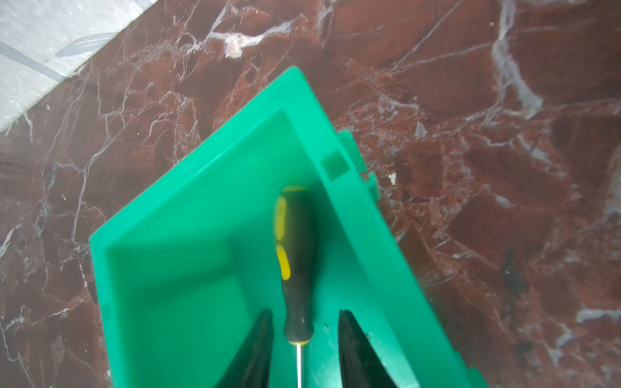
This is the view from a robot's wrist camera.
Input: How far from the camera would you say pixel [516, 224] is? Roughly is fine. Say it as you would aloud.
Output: four inches
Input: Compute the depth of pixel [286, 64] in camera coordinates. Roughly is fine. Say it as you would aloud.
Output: six inches
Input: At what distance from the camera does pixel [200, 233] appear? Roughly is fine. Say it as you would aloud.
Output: five inches
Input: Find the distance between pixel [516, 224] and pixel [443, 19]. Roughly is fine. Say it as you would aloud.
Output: four inches
